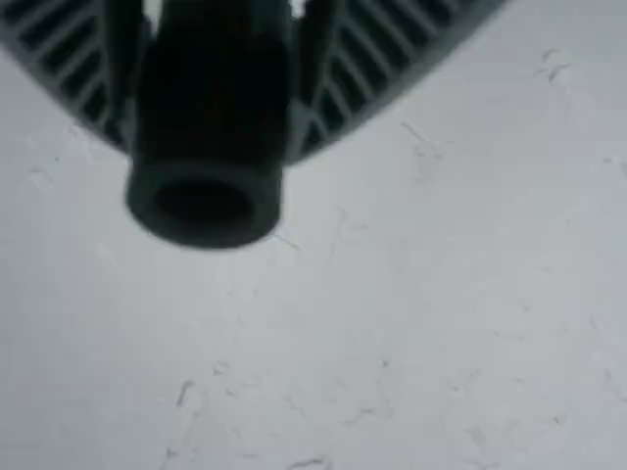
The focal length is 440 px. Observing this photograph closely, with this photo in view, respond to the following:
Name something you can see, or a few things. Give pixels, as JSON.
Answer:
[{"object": "dark sleeve", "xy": [204, 187]}]

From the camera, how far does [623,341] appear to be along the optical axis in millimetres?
182
